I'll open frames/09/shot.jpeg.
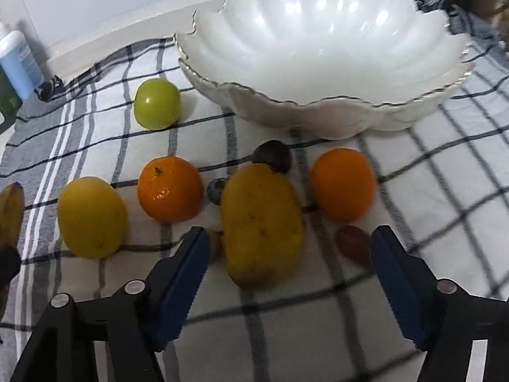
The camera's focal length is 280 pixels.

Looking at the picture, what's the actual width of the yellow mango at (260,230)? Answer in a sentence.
The width across the yellow mango at (260,230) works out to 4.5 centimetres.
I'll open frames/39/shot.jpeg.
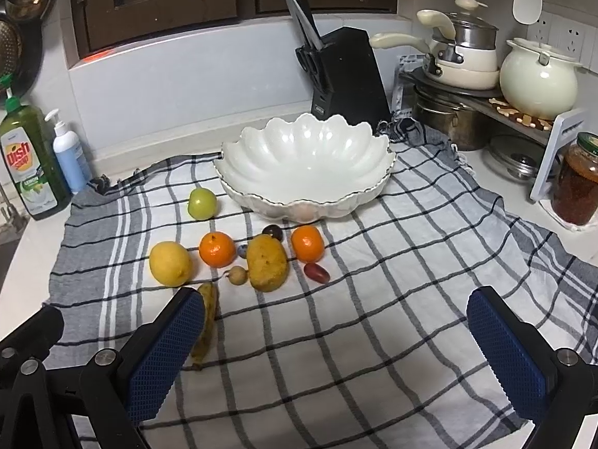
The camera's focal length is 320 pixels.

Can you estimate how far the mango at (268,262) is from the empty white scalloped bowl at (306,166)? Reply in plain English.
Straight-line distance, the empty white scalloped bowl at (306,166) to the mango at (268,262): 25.6 centimetres.
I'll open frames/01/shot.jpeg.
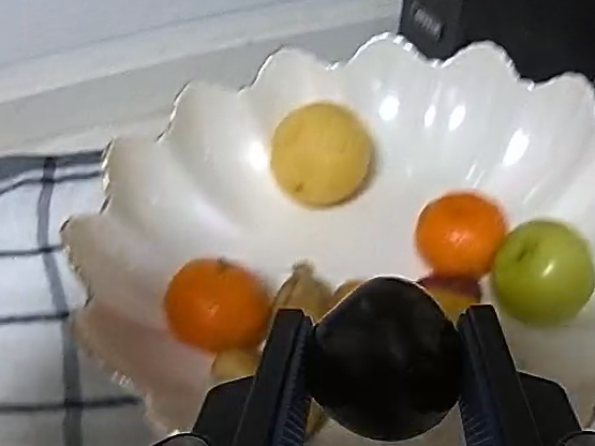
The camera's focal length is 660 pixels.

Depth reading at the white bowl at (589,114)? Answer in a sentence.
The white bowl at (589,114) is at a depth of 35.3 centimetres.
